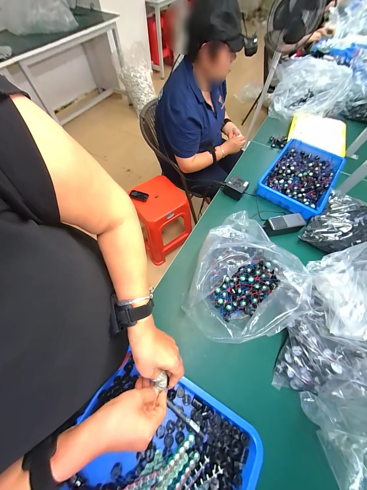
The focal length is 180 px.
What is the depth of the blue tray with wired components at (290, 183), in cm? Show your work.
Opposite edges: (315, 147), (284, 209)
True size ≈ 29.5 cm
Size in pixels = √((315 − 284)² + (209 − 147)²) = 69 px
Distance from the camera = focal length × true size / size in pixels = 180 × 29.5 / 69 = 77.0 cm
